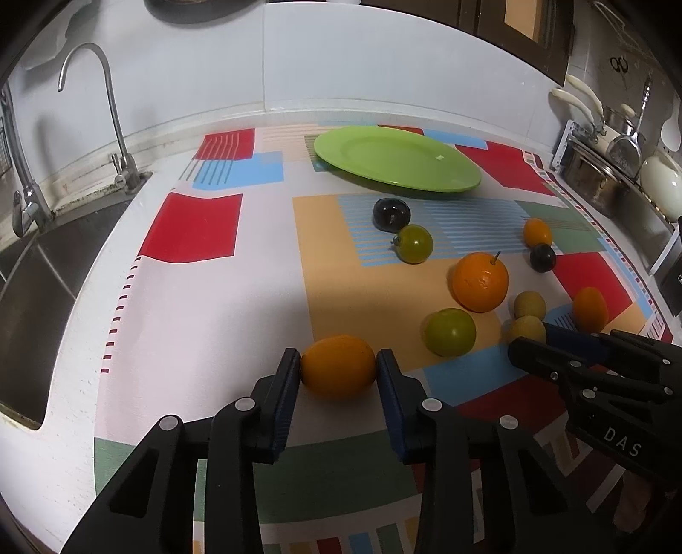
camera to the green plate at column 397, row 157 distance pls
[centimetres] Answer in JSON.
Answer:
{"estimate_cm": 31}
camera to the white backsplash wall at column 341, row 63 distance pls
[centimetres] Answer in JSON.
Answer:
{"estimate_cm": 30}
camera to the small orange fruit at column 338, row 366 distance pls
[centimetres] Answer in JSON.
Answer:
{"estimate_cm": 10}
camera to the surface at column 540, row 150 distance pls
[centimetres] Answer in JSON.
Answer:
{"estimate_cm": 44}
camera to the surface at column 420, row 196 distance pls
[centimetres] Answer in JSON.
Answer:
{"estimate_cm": 25}
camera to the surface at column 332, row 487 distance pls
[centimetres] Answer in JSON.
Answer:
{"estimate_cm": 9}
